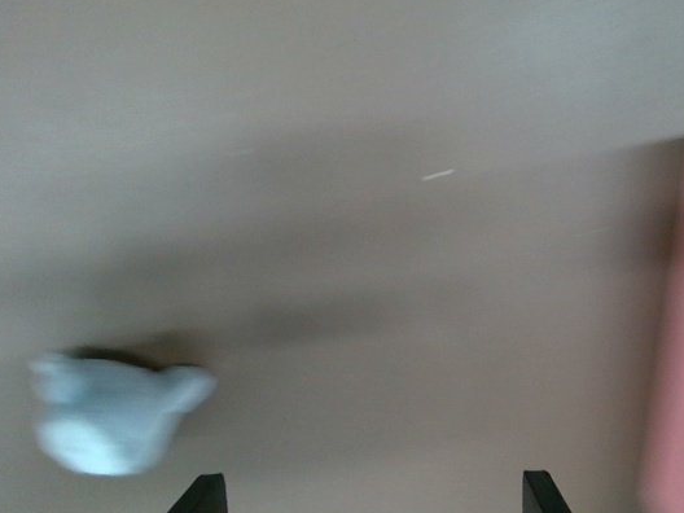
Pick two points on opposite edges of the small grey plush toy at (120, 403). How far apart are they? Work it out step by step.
True size: about 8.3 cm
Edge pixels: (114, 475), (124, 362)
Size in the image = sqrt((124 - 114)^2 + (475 - 362)^2) = 113 px
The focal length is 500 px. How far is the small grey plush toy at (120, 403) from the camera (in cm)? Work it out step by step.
Distance from the camera = focal length * true size / size in the image = 500 * 8.3 / 113 = 36.7 cm
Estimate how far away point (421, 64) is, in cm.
31.1
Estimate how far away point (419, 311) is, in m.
0.372
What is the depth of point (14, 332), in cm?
39.1
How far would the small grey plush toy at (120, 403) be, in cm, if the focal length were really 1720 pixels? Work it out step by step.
Distance from the camera = focal length * true size / size in the image = 1720 * 8.3 / 113 = 126.3 cm
